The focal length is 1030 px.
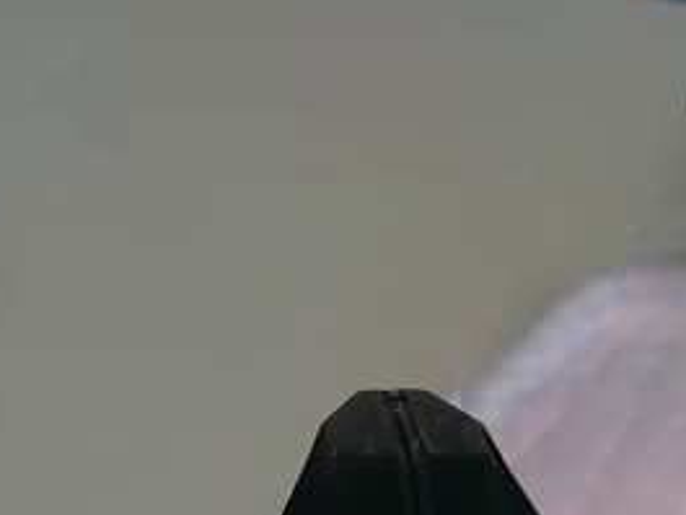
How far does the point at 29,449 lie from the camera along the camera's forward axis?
0.223 meters

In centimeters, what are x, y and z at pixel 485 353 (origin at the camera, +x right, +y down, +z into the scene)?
(3.5, 2.4, 25.1)

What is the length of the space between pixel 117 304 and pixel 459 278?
0.090 metres

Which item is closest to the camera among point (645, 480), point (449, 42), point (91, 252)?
point (645, 480)

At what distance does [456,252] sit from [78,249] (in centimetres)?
10.5

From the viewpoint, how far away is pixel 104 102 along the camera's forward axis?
348 mm

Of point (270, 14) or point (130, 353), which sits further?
point (270, 14)

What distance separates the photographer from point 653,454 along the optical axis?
0.210 meters

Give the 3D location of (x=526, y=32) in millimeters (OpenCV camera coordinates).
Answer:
(69, -85, 396)

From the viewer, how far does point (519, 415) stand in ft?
0.720

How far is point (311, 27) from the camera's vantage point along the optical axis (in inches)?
15.59

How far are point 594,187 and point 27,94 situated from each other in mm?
191

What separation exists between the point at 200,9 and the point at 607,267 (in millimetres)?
207

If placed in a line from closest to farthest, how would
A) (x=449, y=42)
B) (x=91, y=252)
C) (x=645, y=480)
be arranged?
(x=645, y=480)
(x=91, y=252)
(x=449, y=42)

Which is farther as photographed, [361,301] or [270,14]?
[270,14]

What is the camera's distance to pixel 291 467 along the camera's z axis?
0.724 ft

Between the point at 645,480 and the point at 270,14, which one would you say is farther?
the point at 270,14

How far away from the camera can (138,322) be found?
257mm

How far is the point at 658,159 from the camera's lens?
0.325 meters

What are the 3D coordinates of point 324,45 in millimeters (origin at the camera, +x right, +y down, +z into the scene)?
(-7, -78, 384)

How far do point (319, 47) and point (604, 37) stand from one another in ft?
0.352

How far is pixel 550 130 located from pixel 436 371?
122 mm

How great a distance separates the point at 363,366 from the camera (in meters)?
0.247
